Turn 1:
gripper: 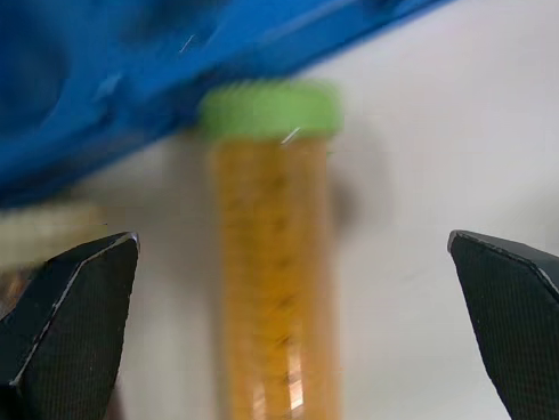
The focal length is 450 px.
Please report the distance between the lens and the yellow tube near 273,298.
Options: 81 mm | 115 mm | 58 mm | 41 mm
115 mm

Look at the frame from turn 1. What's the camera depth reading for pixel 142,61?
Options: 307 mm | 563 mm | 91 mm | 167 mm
91 mm

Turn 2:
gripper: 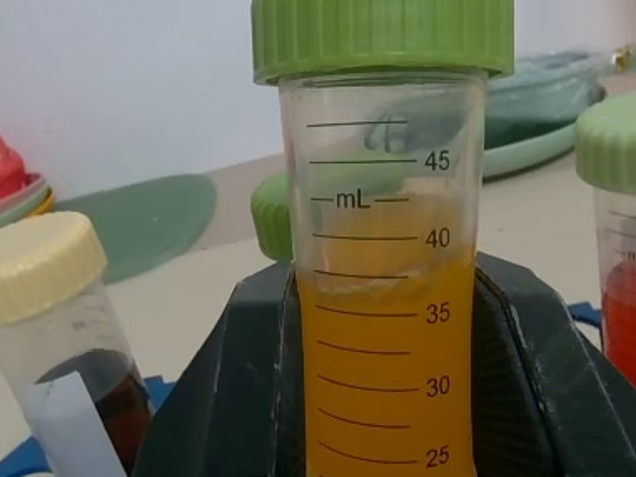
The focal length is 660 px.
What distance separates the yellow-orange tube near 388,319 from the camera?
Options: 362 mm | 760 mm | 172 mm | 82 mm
82 mm

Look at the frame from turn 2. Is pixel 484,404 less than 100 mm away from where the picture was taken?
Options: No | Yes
Yes

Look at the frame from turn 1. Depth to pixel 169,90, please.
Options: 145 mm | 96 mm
96 mm

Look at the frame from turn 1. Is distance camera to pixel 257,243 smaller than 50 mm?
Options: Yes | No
No

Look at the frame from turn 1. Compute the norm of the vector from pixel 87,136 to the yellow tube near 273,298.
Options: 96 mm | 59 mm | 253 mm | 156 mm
59 mm

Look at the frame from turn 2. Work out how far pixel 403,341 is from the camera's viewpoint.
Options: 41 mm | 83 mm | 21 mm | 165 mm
83 mm

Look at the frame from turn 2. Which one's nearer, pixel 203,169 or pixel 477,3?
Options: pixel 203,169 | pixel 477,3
pixel 477,3

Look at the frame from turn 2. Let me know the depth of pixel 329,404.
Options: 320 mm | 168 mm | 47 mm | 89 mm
89 mm

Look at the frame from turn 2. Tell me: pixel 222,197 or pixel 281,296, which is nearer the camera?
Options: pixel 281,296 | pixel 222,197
pixel 281,296

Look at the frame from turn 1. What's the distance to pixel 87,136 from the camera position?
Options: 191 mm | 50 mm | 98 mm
98 mm

